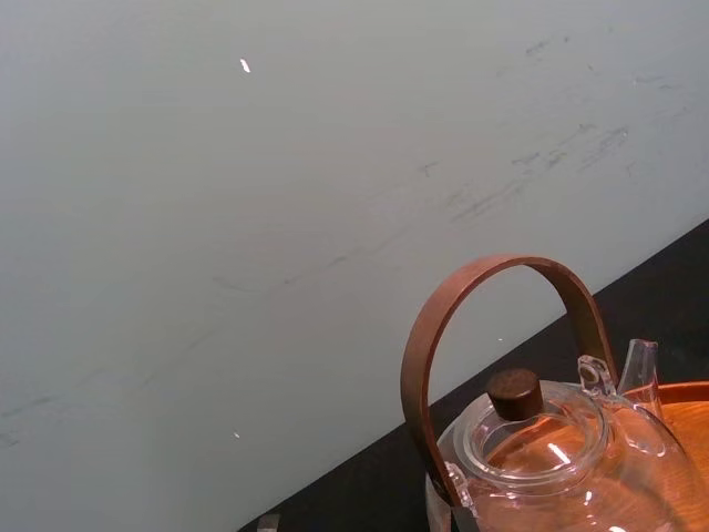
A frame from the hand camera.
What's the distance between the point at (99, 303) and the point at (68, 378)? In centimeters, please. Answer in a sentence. The segment joining the point at (99, 303) and the point at (68, 378) has a length of 7.2 centimeters.
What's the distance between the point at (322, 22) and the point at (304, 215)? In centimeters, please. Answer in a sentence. The segment joining the point at (322, 22) and the point at (304, 215) has a length of 16.5 centimeters.
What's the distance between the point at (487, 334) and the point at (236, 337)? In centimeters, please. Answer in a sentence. The segment joining the point at (487, 334) and the point at (236, 337) has a length of 26.0 centimeters.
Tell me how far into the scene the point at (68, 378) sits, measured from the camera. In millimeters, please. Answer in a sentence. The point at (68, 378) has a depth from the camera of 374 millimeters.
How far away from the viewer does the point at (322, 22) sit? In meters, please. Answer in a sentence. Looking through the camera, the point at (322, 22) is about 0.372 meters away.
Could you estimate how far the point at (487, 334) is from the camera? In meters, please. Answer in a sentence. The camera is separated from the point at (487, 334) by 0.472 meters.
